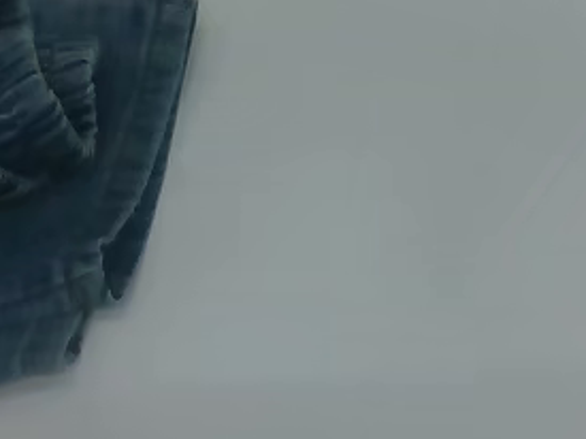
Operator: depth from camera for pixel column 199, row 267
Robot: Approximately 54.8 cm
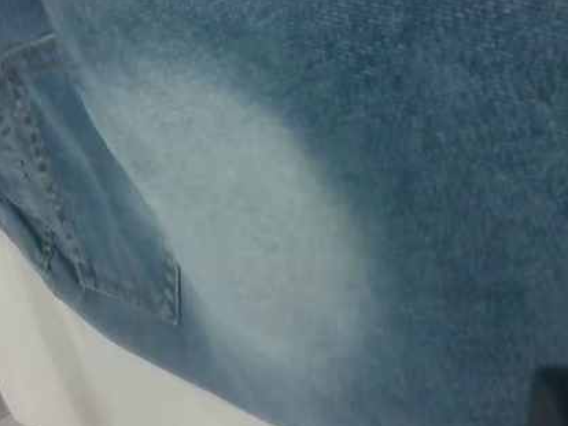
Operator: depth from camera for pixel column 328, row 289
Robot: Approximately 20.5 cm
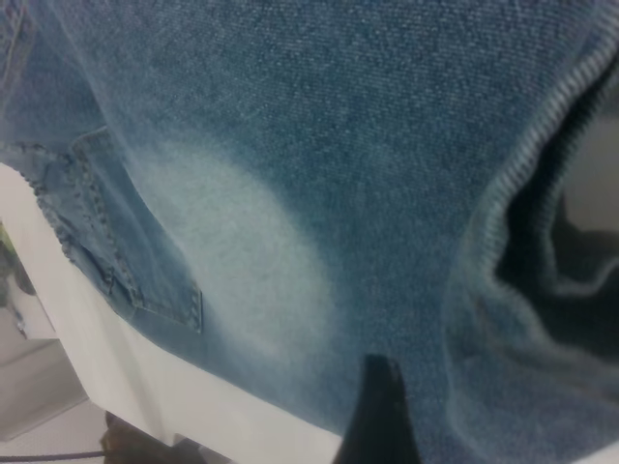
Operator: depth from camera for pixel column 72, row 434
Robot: Approximately 208.0 cm
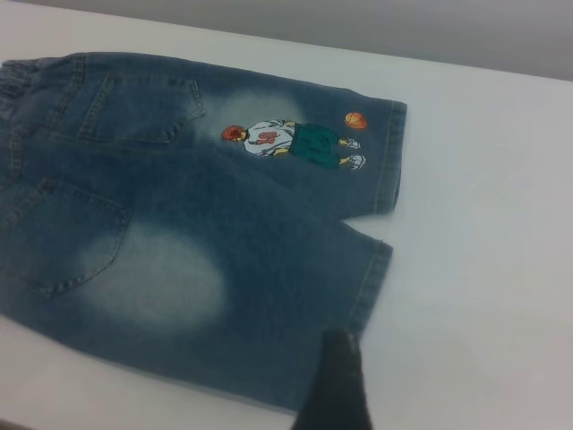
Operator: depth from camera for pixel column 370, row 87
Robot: Approximately 70.9 cm
